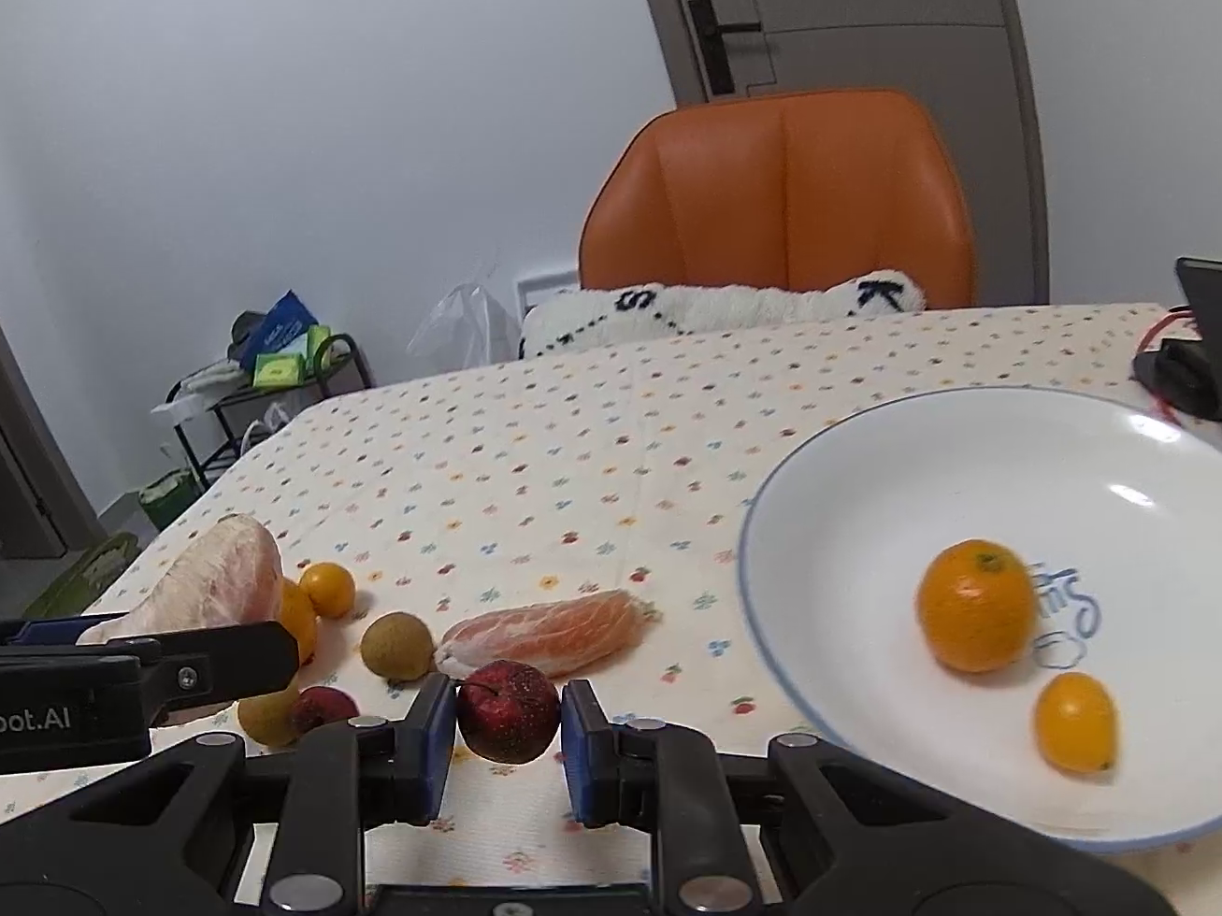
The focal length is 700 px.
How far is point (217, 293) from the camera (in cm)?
194.8
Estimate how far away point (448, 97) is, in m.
1.48
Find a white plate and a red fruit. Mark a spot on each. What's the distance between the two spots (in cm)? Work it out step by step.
White plate: at (1066, 479), depth ≈ 20.7 cm
Red fruit: at (505, 703), depth ≈ 12.6 cm
Difference in the image plane ≈ 22.1 cm
Depth difference = 20.7 - 12.6 = 8.1 cm
Total distance = √(difference in the image plane² + depth difference²) = √(22.1² + 8.1²) = 23.5 cm
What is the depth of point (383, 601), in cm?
30.3
